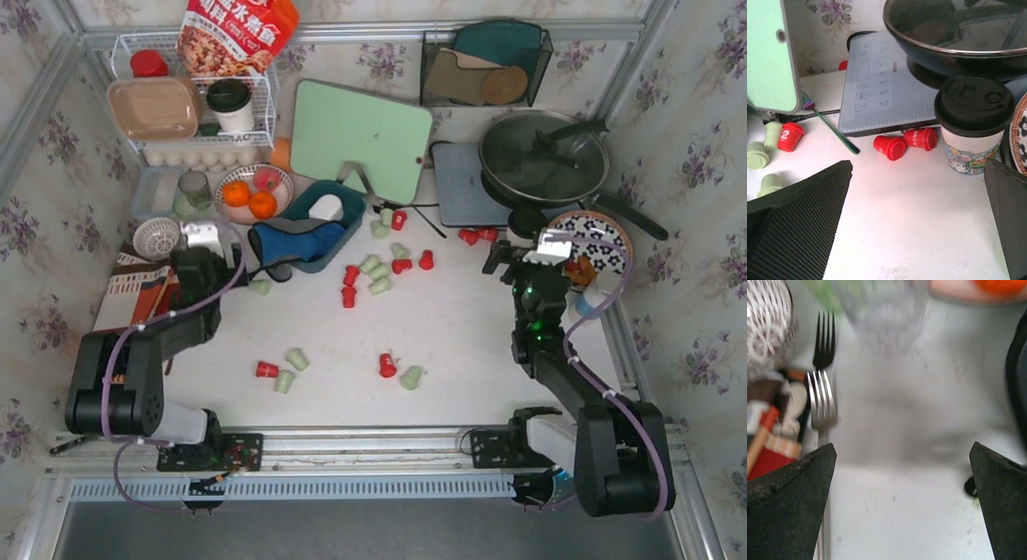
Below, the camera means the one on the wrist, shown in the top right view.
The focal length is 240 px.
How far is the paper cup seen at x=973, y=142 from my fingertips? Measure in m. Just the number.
0.124
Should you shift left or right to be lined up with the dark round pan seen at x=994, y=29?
right
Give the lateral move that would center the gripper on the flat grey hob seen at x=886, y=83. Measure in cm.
4.7 left
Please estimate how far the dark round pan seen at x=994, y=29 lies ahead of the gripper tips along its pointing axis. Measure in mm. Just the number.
229
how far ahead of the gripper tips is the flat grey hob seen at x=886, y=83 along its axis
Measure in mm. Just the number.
242
